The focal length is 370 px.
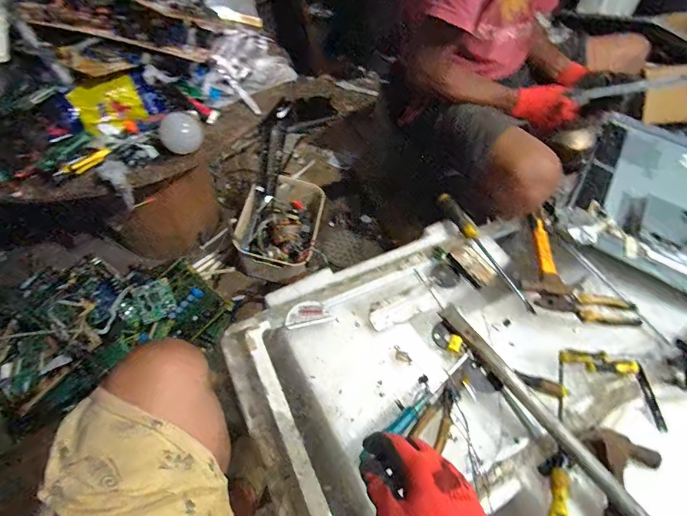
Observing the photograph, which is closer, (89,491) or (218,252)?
(89,491)

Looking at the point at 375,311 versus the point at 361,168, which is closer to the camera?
the point at 375,311

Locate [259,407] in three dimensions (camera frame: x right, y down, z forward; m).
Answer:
(-0.129, 0.230, 0.570)

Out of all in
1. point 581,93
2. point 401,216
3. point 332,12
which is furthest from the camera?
point 332,12

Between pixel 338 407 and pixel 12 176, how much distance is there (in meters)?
0.609

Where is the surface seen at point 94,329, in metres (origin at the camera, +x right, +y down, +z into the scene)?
(-0.569, 0.164, 0.848)

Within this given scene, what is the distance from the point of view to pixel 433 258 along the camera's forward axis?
2.462 ft

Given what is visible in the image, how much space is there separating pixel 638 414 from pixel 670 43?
1302mm

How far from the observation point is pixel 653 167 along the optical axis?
0.916 meters

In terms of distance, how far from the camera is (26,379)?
793 millimetres

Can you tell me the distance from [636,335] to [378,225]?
2.278ft

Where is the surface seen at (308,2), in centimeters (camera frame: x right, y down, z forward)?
(-15.0, -110.1, 159.9)

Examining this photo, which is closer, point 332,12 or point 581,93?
point 581,93

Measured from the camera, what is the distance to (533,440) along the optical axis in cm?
56.3

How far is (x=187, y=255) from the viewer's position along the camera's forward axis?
3.502 ft

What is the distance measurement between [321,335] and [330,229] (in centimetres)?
55.6

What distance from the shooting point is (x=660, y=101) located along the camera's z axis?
53.55 inches

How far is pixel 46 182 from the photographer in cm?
57.1

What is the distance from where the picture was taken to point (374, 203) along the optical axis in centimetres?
118.3

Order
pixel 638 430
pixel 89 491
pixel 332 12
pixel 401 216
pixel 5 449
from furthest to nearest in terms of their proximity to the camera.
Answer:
pixel 332 12, pixel 401 216, pixel 5 449, pixel 638 430, pixel 89 491

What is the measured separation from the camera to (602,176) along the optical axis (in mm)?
913

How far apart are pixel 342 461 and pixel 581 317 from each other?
491 millimetres

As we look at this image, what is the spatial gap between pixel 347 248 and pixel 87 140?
0.701 m
